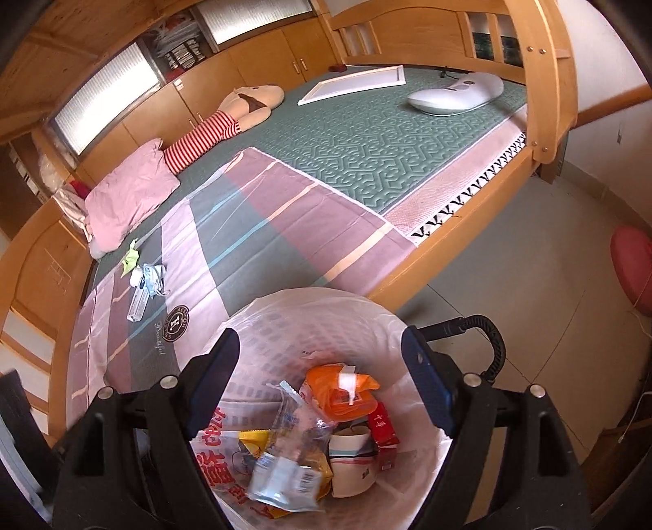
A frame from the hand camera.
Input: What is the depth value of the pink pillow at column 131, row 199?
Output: approximately 830 millimeters
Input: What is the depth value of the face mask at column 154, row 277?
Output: approximately 495 millimeters
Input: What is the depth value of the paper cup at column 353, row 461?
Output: approximately 226 millimeters
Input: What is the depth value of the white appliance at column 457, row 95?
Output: approximately 503 millimeters
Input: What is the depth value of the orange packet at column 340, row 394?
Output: approximately 252 millimeters
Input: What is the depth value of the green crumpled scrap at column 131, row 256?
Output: approximately 629 millimeters
